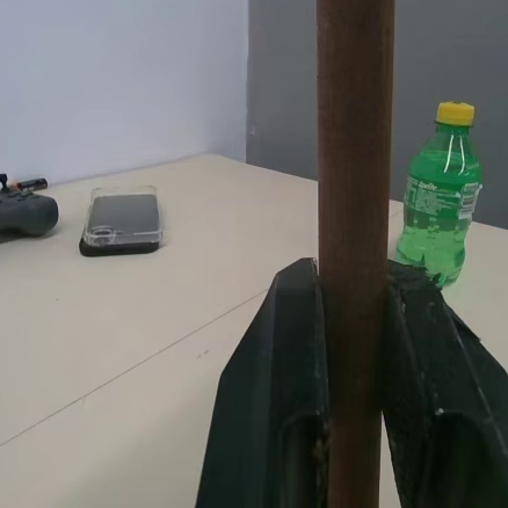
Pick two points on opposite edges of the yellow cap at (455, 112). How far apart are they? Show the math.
True span ≈ 2.8 cm
Opposite edges: (438, 111), (474, 115)
Span in the image = sqrt((474 - 438)^2 + (115 - 111)^2) = 36 px
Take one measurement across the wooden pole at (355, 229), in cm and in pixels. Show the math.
True span ≈ 1.1 cm
Opposite edges: (319, 229), (386, 229)
Span in the image = 386 - 319 = 67 px
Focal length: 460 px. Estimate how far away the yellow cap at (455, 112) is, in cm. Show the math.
Distance = focal length * true span / span in the image = 460 * 2.8 / 36 = 35.8 cm
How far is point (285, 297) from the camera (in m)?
0.076
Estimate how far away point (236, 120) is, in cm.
94.8
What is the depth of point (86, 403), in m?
0.263
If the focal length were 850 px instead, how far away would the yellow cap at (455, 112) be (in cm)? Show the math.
Distance = focal length * true span / span in the image = 850 * 2.8 / 36 = 66.1 cm
